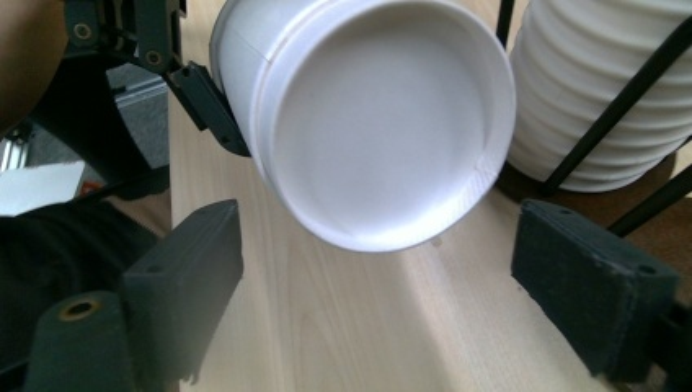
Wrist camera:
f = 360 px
**I need to know if pixel column 629, row 49 is closer than 20 centimetres to the camera.**
yep

**I need to know if pixel column 137, row 131 is closer than 80 centimetres to the camera.**
nope

**I need to know if pixel column 111, row 276 is closer than 16 centimetres to the camera.**
nope

**I need to know if pixel column 510, row 335 is closer than 7 centimetres to the camera.**
nope

**I need to know if pixel column 658, row 239 is closer than 28 centimetres to the camera.**
yep

**I need to know if pixel column 221, row 79 is closer than 30 centimetres to the camera.**
yep

**Measure how far pixel column 111, row 276 and pixel column 510, row 335 are from each other. (in centimeters) Round it. Just the number.**
27

